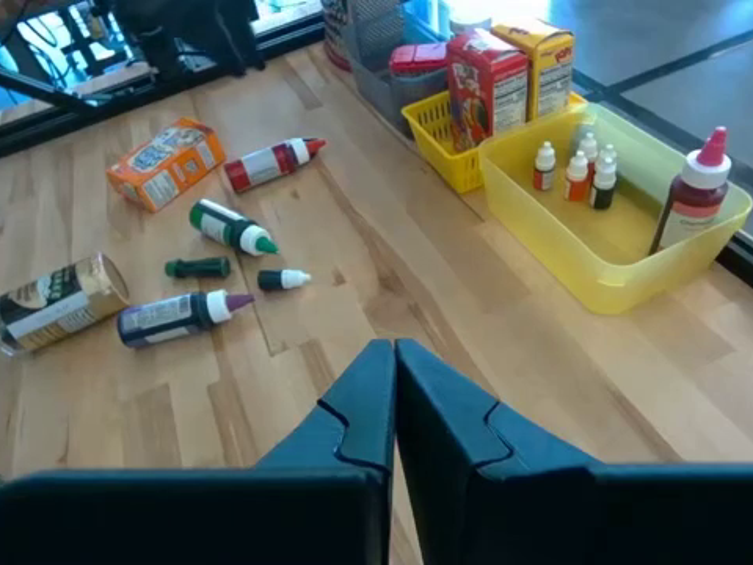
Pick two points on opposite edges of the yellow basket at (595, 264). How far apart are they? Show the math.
Real size ≈ 18.9 cm
Edges: (537, 121), (692, 276)
Size in pixels = √((692 − 537)² + (276 − 121)²) = 219 px
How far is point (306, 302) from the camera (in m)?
0.46
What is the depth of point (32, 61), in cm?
75.4
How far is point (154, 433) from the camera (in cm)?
39.7
